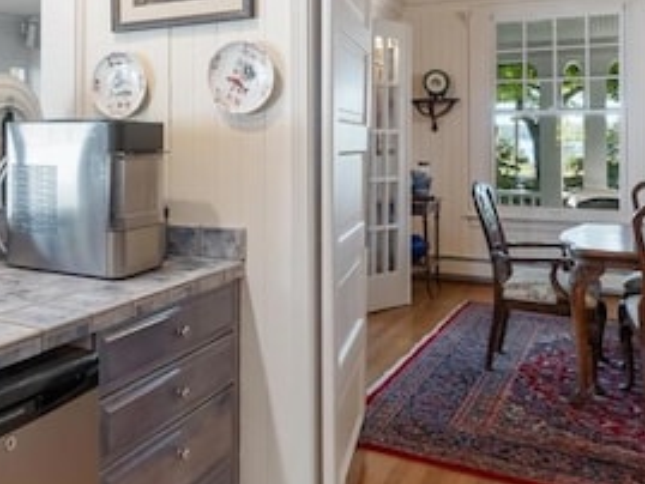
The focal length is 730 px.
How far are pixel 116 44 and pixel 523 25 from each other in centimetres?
462

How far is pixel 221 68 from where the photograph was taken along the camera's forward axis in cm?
217

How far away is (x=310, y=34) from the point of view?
82.7 inches

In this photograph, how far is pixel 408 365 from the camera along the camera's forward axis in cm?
411

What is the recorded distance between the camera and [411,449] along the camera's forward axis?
10.3 ft

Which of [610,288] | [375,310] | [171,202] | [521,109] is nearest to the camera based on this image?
[171,202]

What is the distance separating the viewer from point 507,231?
21.1 ft

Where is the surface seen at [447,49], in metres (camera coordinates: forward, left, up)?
(6.30, -1.00, 1.62)

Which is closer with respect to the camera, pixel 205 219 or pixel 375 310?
pixel 205 219

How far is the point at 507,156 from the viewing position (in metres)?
6.38

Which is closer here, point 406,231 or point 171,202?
point 171,202

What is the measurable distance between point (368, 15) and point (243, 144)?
949mm

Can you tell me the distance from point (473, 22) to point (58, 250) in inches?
198

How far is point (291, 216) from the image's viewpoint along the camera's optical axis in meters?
2.16

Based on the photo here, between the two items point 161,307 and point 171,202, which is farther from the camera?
point 171,202

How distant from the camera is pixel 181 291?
1.89 metres

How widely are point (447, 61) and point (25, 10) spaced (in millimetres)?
4002

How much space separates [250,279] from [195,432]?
0.48 m

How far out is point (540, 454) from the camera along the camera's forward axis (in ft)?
10.5

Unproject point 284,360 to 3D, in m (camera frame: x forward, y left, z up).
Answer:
(2.24, 0.13, -0.34)

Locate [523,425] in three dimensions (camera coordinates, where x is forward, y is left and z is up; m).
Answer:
(3.44, -0.79, -0.73)

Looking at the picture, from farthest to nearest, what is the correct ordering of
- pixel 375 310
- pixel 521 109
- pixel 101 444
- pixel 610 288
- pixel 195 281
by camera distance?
1. pixel 521 109
2. pixel 375 310
3. pixel 610 288
4. pixel 195 281
5. pixel 101 444

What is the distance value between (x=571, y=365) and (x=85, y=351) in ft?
10.7
